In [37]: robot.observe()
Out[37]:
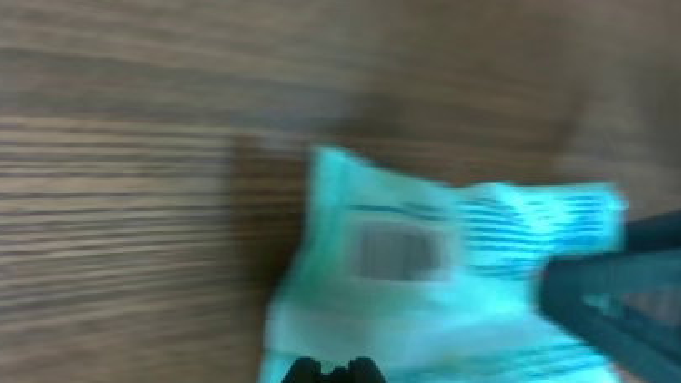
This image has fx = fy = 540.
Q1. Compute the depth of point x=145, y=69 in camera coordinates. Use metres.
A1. 0.118

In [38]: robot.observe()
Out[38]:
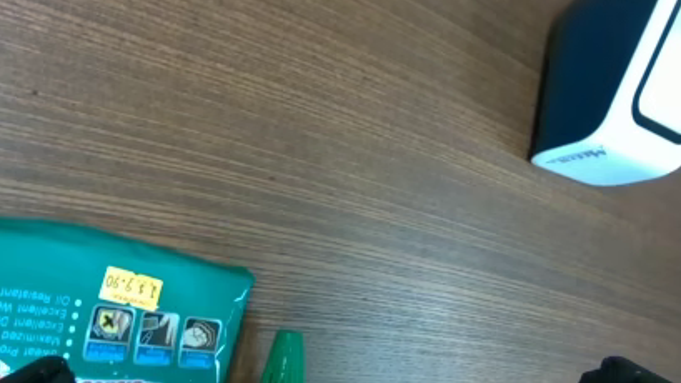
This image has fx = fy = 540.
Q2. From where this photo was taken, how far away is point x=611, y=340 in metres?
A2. 0.393

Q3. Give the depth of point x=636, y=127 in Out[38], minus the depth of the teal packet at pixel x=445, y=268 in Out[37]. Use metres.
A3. 0.147

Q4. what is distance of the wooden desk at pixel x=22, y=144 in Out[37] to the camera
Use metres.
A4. 0.105

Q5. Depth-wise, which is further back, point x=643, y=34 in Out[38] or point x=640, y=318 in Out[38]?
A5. point x=640, y=318 in Out[38]

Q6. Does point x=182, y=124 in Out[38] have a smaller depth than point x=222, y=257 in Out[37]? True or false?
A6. False

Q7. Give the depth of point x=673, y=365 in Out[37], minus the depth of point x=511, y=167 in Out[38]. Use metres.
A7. -0.202

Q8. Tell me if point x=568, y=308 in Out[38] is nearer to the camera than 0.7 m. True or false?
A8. True

